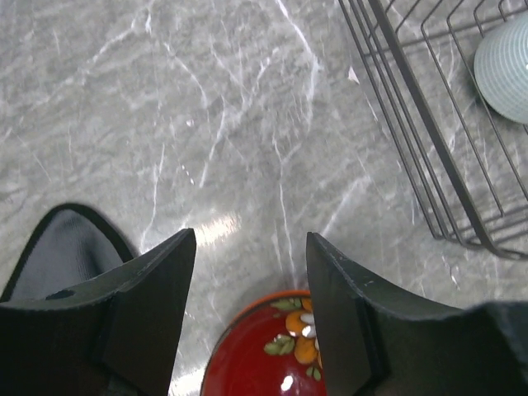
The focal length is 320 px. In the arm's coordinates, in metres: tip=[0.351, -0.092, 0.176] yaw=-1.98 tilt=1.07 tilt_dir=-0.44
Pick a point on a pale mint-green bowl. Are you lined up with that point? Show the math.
Pale mint-green bowl: pixel (501, 57)
Spot straight below the gripper: (249, 250)
Offset right in the picture ≈ 0.230 m
Offset up in the picture ≈ 0.177 m
Picture right, in the arm's axes = (cos(yaw), sin(yaw)) = (cos(-1.98), sin(-1.98)) = (-0.398, -0.917)
Picture up, in the arm's axes = (-sin(yaw), cos(yaw)) = (0.917, -0.398)
Move = offset right · picture right + offset up · picture up = 0.230 · (-0.398, -0.917) + 0.177 · (0.917, -0.398) = (0.071, -0.281) m
Target = tip + move = (0.351, -0.092) + (0.071, -0.281) = (0.422, -0.373) m
Distance to move = √(0.071² + (-0.281)²) = 0.290 m
Lined up (within 0.02 m)? 0.290 ≥ 0.02, so no
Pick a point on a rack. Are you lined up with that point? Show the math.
Rack: pixel (463, 153)
Spot straight below the gripper: (249, 250)
Offset right in the picture ≈ 0.221 m
Offset up in the picture ≈ 0.102 m
Picture right, in the arm's axes = (cos(yaw), sin(yaw)) = (cos(-1.98), sin(-1.98)) = (-0.398, -0.917)
Picture up, in the arm's axes = (-sin(yaw), cos(yaw)) = (0.917, -0.398)
Move = offset right · picture right + offset up · picture up = 0.221 · (-0.398, -0.917) + 0.102 · (0.917, -0.398) = (0.006, -0.243) m
Target = tip + move = (0.351, -0.092) + (0.006, -0.243) = (0.357, -0.335) m
Distance to move = √(0.006² + (-0.243)²) = 0.243 m
Lined up (within 0.02 m)? 0.243 ≥ 0.02, so no
